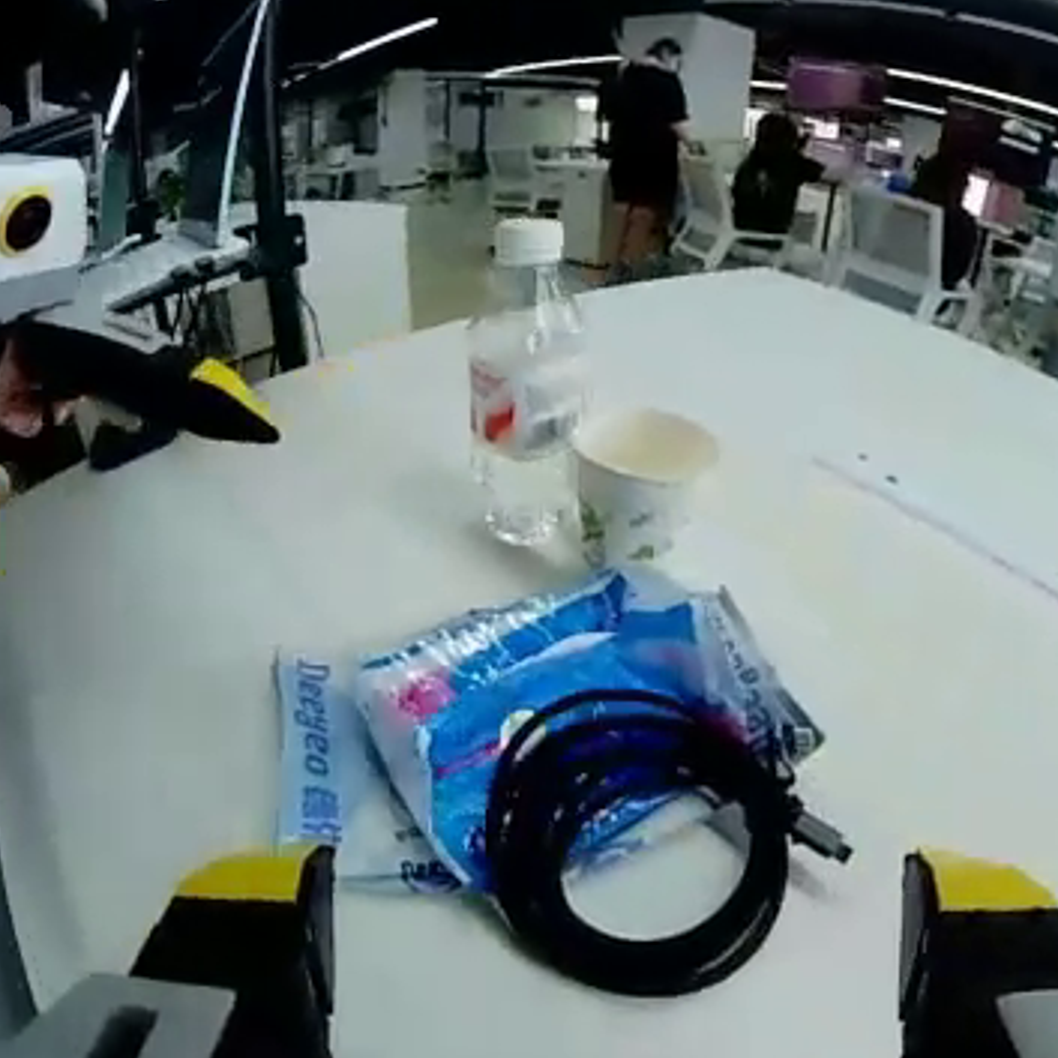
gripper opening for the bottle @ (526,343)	5.7 cm
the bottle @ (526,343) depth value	28.2 cm
